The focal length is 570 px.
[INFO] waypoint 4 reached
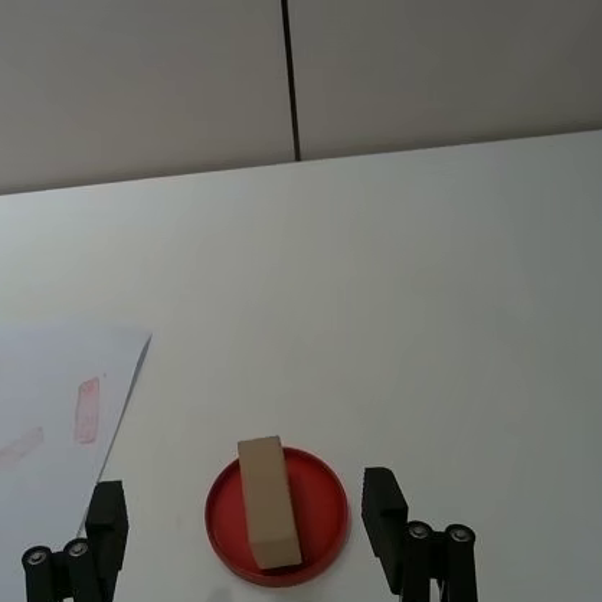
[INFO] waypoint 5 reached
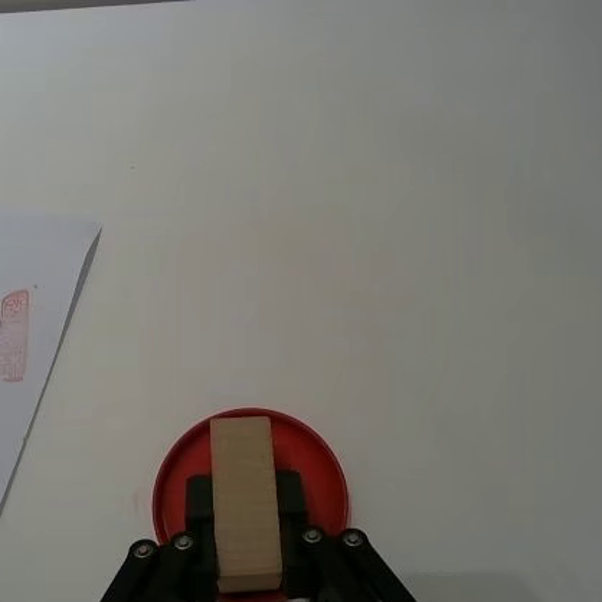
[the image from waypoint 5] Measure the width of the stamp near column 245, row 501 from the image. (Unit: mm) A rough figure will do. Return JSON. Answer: {"answer_mm": 17}
